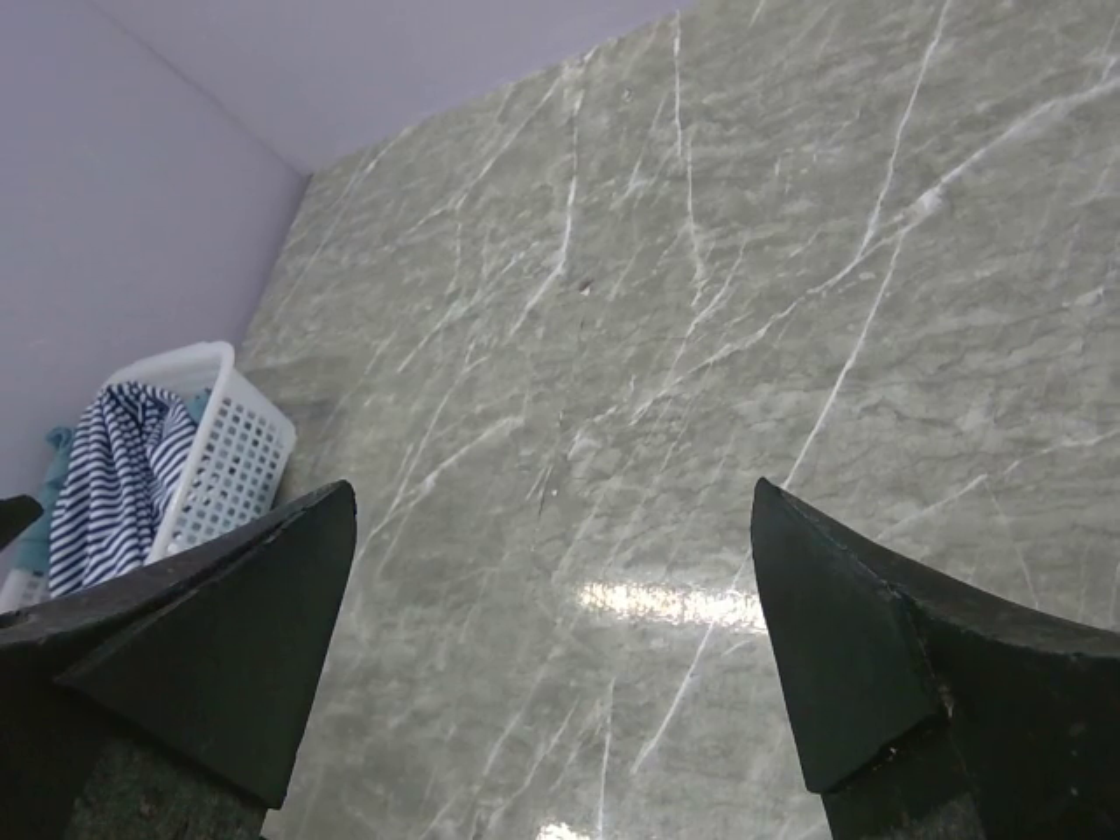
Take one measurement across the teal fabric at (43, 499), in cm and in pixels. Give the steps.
Real size ≈ 13.7 cm
Opposite edges: (29, 569), (58, 427)
Size in the image = √((58 - 29)² + (569 - 427)²) = 145 px
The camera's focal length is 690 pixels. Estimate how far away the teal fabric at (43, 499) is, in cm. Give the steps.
Depth = focal length · real size / size in the image = 690 · 13.7 / 145 = 65.2 cm
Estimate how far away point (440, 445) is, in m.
0.54
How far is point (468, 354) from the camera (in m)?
0.56
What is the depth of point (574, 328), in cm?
50.7
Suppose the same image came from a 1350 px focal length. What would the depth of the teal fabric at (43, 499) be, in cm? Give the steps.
Depth = focal length · real size / size in the image = 1350 · 13.7 / 145 = 127.6 cm
